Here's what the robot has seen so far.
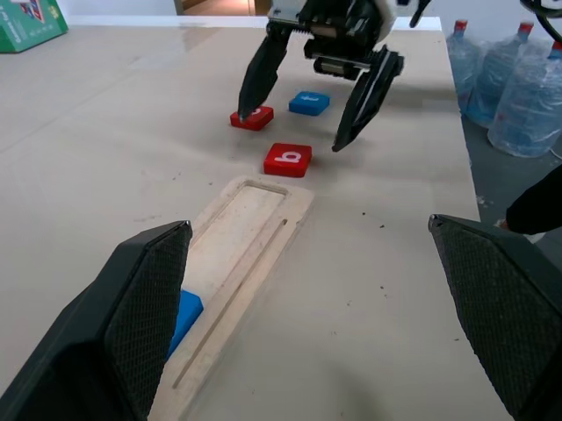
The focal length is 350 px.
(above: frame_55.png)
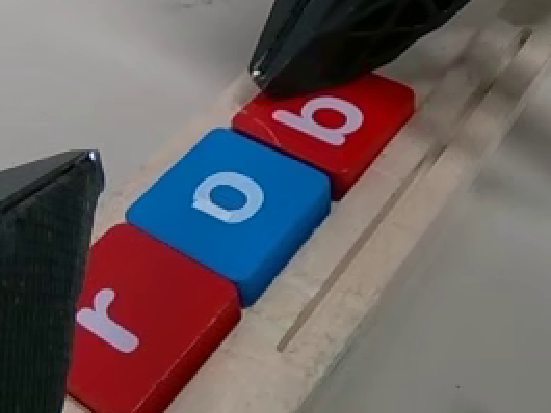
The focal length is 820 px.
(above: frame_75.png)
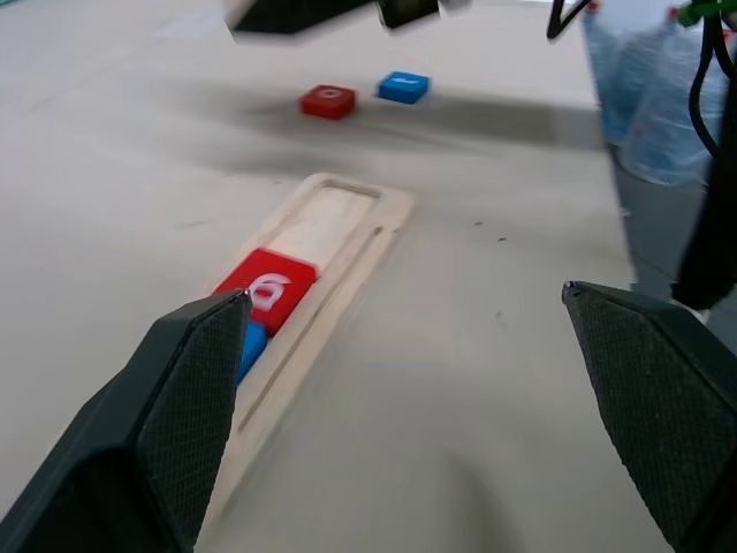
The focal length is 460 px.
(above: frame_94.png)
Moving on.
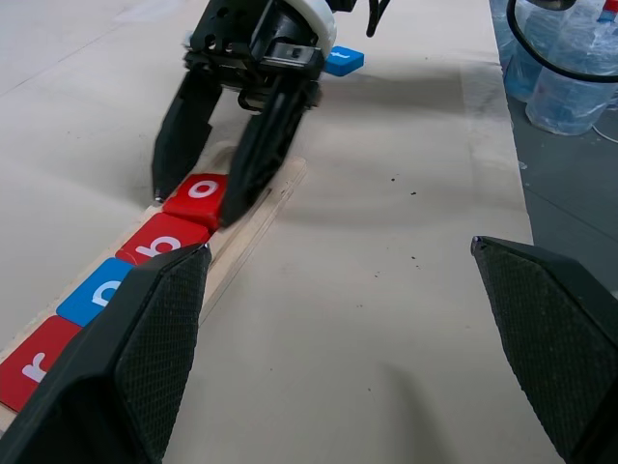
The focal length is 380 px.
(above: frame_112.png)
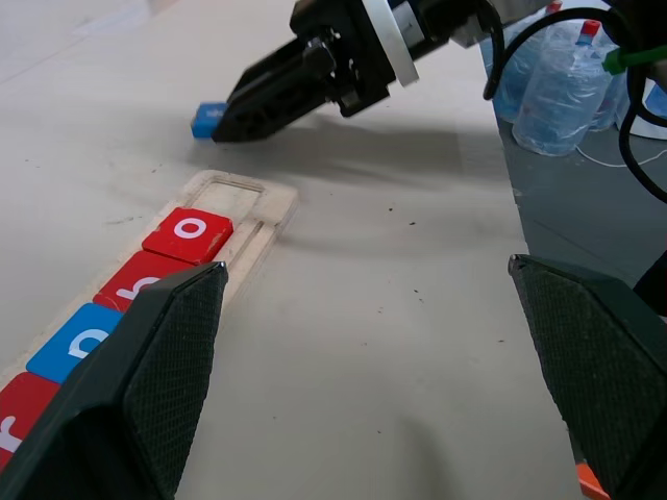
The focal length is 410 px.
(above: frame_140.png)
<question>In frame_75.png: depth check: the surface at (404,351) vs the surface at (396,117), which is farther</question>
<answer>surface at (396,117)</answer>
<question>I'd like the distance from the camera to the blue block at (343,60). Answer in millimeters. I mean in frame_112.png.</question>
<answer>298</answer>
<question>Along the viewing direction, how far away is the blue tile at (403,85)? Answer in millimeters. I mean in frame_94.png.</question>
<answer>319</answer>
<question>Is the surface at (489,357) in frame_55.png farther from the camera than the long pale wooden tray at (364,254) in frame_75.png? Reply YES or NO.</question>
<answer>NO</answer>
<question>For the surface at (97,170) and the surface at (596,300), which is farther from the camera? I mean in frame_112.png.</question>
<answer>surface at (97,170)</answer>
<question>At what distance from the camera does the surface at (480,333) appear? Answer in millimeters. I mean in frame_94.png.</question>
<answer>172</answer>
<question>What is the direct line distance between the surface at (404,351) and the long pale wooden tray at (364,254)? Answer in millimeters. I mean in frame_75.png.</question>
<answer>21</answer>
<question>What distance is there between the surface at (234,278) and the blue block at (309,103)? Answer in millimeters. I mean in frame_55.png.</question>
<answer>200</answer>
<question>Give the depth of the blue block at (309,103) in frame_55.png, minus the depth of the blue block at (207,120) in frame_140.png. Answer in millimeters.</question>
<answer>84</answer>
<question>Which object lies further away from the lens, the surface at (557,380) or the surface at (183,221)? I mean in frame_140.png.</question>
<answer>surface at (183,221)</answer>
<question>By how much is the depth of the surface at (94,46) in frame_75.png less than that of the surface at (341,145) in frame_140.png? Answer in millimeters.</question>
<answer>46</answer>
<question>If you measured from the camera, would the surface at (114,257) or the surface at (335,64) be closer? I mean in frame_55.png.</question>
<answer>surface at (114,257)</answer>
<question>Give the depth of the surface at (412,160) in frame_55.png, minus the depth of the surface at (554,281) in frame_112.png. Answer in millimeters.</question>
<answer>185</answer>
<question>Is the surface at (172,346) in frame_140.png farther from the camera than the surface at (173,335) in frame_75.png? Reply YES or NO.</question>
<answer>NO</answer>
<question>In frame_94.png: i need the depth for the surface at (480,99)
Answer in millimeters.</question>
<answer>332</answer>
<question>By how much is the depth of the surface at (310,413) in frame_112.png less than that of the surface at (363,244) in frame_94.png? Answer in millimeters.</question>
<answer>83</answer>
